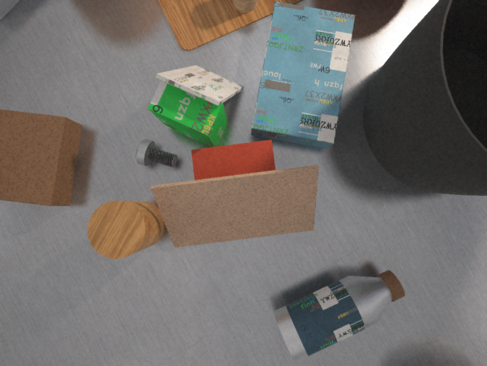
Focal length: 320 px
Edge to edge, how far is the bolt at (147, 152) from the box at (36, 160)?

7.8cm

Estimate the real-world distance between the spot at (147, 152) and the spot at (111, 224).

9.5cm

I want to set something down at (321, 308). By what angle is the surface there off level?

41 degrees

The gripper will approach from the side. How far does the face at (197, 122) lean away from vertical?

90 degrees

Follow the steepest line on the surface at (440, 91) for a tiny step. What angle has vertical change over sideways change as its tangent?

90 degrees

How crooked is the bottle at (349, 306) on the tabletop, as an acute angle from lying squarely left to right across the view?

25 degrees

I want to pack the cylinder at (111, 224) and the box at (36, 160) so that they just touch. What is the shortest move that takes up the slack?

6.3cm

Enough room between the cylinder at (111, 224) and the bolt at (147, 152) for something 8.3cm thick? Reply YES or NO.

NO

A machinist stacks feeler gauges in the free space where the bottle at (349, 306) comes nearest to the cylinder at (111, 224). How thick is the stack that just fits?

15.2cm

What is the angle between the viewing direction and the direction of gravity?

4 degrees

